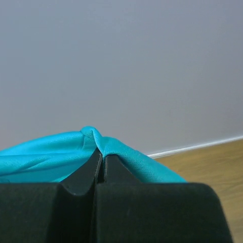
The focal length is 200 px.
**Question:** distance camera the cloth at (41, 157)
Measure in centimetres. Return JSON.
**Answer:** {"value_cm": 14.2}

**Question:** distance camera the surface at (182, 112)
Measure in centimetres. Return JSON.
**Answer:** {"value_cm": 54.4}

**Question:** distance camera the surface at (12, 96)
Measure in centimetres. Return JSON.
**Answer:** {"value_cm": 45.3}

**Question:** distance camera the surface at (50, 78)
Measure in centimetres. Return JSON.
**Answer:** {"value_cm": 42.7}

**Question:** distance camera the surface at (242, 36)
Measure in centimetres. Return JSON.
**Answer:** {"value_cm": 40.0}

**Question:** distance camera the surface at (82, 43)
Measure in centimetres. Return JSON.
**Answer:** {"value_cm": 38.0}

